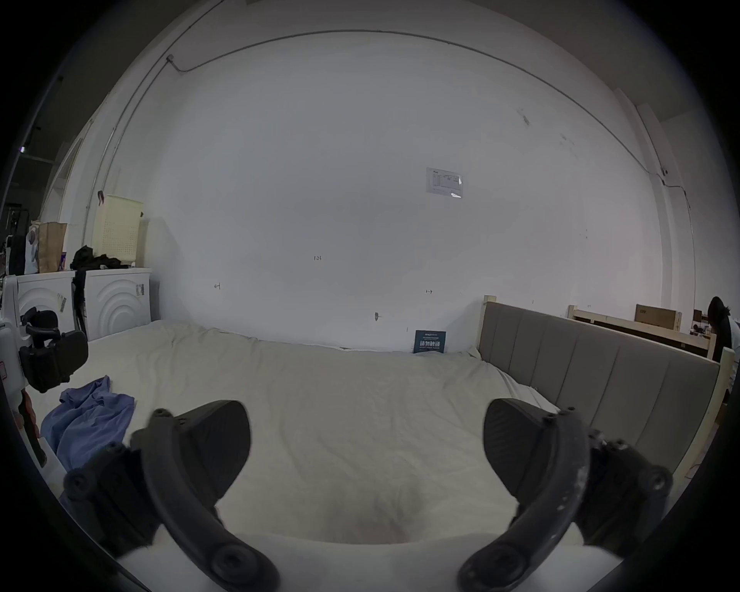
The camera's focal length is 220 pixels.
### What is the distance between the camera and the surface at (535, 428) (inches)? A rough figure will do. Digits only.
2

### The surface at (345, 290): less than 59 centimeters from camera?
No

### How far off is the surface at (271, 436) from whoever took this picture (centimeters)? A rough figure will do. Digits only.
40

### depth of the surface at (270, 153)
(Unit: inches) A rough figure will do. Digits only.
42

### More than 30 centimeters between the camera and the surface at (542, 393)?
Yes

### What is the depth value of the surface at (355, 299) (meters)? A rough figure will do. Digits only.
1.16

